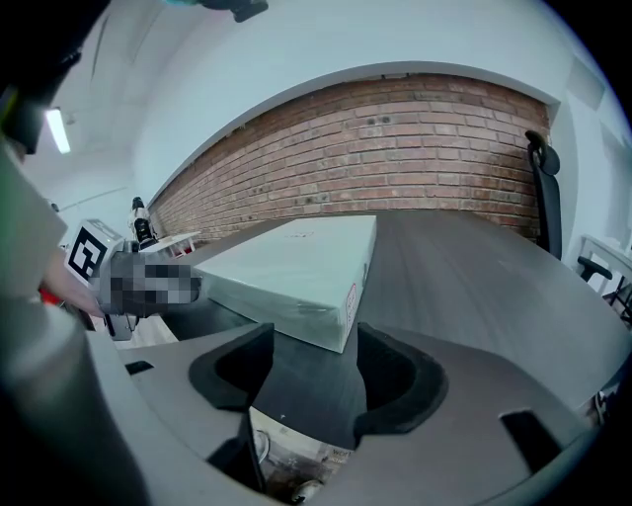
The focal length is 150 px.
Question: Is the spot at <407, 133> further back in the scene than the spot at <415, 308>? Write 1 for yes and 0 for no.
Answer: 1

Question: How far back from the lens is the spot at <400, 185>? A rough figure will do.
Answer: 63 cm

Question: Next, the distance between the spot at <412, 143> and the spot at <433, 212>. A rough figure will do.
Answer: 34 cm

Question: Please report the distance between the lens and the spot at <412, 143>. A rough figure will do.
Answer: 53 cm

